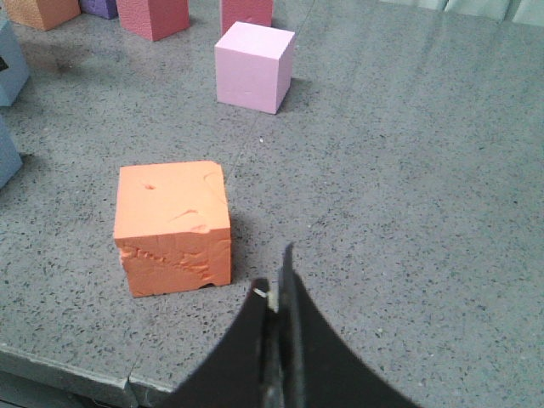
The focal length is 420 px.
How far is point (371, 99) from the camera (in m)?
0.456
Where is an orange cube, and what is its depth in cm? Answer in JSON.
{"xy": [44, 14], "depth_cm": 50.8}
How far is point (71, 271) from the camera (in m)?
0.278
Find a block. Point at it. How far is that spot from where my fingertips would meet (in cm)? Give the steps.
Where the fingertips would meet: at (280, 309), depth ≈ 11.7 cm
Block: at (172, 221), depth ≈ 23.6 cm
Ahead = object depth - fingertip depth = 23.6 - 11.7 = 11.9 cm
Right of the fingertips ≈ -5.7 cm
Down from the fingertips ≈ -1.7 cm
Straight-line distance = √(ahead² + right² + down²) = √(11.9² + (-5.7)² + (-1.7)²) = 13.3 cm
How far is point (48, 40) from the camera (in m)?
0.502
